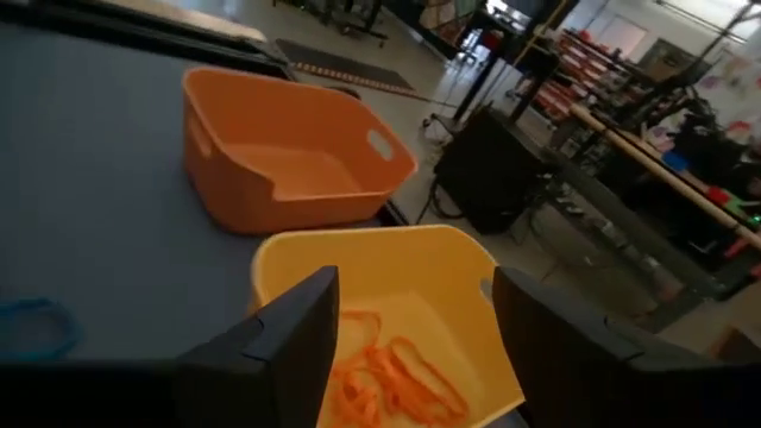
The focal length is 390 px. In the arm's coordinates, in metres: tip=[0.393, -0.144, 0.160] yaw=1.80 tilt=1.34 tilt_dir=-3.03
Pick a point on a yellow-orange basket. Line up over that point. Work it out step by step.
Yellow-orange basket: at (381, 285)
Where the gripper would land: below the picture
Offset right in the picture: about 0.058 m
Offset up in the picture: about 0.153 m
Picture right, in the arm's axes = (cos(yaw), sin(yaw)) = (cos(1.80), sin(1.80)) = (-0.227, 0.974)
Picture up, in the arm's axes = (-sin(yaw), cos(yaw)) = (-0.974, -0.227)
Move = offset right * picture right + offset up * picture up = 0.058 * (-0.227, 0.974) + 0.153 * (-0.974, -0.227) = (-0.162, 0.022) m
Goal = tip + move = (0.393, -0.144) + (-0.162, 0.022) = (0.231, -0.122) m
Length of the move = sqrt((-0.162)^2 + 0.022^2) = 0.163 m
Already lined up (within 0.02 m)? 0.163 >= 0.02, so no
